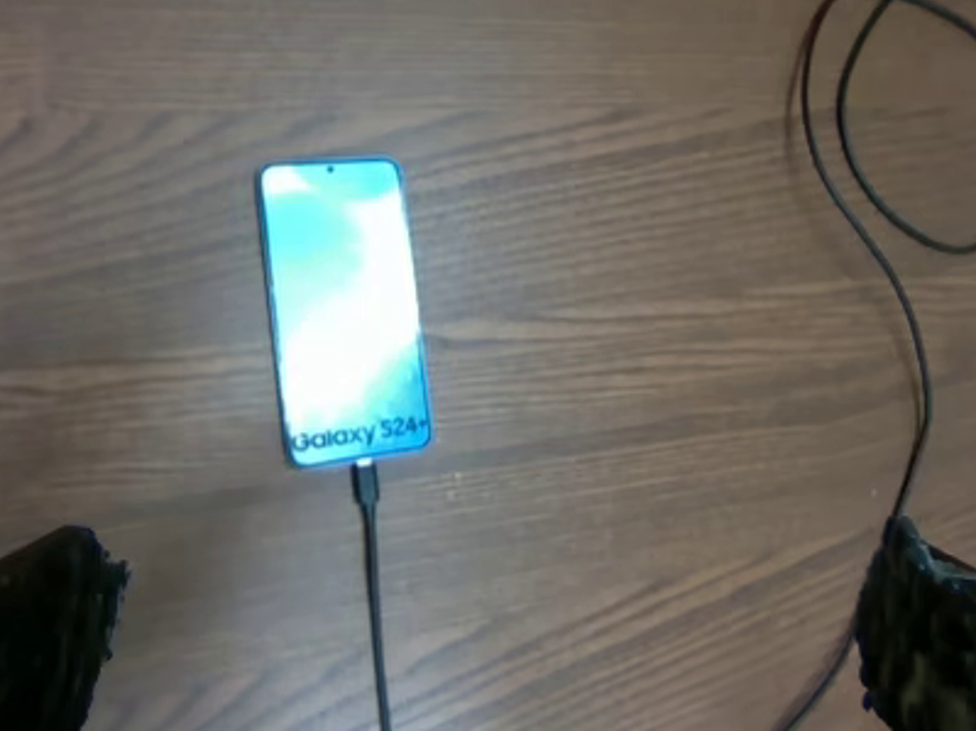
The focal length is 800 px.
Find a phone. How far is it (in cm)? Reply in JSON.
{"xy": [331, 201], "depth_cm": 41.5}
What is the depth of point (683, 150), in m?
0.501
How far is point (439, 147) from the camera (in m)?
0.448
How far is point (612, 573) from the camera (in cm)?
45.8
